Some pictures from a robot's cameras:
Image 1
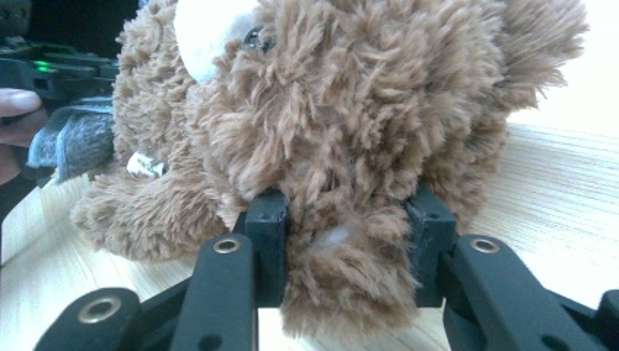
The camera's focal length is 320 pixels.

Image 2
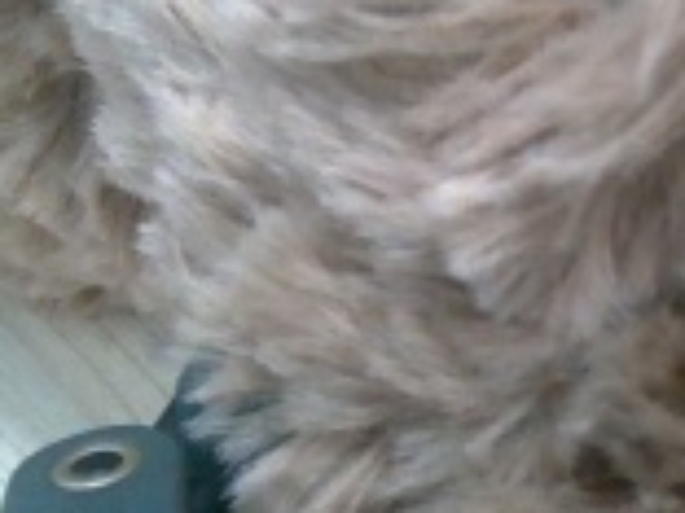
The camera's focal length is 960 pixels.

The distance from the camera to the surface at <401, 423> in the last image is 0.073 metres.
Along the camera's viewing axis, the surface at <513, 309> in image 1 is 0.052 metres out.
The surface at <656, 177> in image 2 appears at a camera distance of 0.061 metres.
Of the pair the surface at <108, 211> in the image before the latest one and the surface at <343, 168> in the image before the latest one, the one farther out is the surface at <108, 211> in the image before the latest one.
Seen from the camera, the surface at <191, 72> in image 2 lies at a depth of 0.077 metres.
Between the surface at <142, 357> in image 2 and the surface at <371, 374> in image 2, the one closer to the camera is the surface at <371, 374> in image 2.
